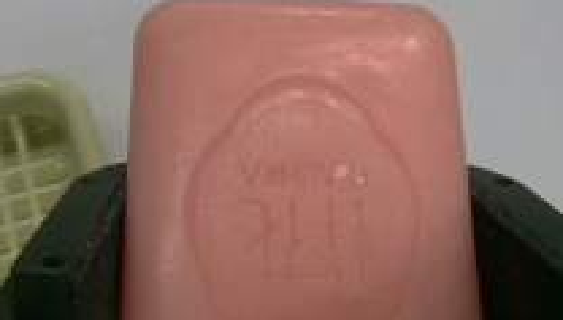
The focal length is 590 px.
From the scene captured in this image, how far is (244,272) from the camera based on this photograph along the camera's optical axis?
77mm

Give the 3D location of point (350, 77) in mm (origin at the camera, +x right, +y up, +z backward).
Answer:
(10, 12, -86)

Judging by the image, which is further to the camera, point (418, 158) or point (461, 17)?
point (461, 17)

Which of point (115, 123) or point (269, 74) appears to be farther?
point (115, 123)

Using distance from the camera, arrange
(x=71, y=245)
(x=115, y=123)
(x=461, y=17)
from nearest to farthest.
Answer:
(x=71, y=245)
(x=115, y=123)
(x=461, y=17)

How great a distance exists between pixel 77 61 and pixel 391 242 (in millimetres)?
184

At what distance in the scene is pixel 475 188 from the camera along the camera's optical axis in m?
0.092

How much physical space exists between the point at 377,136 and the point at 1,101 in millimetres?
145

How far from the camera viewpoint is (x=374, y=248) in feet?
0.264

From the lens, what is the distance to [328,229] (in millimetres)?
80

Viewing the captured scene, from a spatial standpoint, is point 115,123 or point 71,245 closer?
point 71,245

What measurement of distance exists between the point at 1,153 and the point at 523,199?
164 mm

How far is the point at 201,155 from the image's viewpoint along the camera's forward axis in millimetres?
81

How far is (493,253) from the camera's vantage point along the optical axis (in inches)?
3.31

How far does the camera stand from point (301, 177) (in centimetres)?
8.1

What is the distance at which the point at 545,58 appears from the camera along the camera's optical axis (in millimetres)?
265

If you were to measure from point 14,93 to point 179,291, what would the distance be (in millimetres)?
136

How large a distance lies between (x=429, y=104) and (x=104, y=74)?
17.0cm

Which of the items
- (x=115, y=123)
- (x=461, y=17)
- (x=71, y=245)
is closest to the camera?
(x=71, y=245)

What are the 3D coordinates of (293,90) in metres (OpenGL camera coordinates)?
(0.001, 0.010, -0.084)

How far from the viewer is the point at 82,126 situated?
0.594 feet

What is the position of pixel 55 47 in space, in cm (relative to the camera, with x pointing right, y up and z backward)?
(-9.1, 4.5, -23.0)

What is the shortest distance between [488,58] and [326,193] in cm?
20.3
